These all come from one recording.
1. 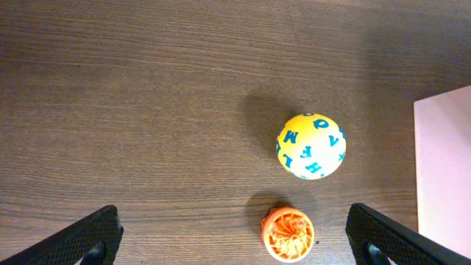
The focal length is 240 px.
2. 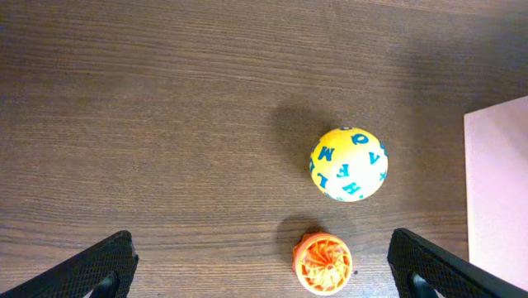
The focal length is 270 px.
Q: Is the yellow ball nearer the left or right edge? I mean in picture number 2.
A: right
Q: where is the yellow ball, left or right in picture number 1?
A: right
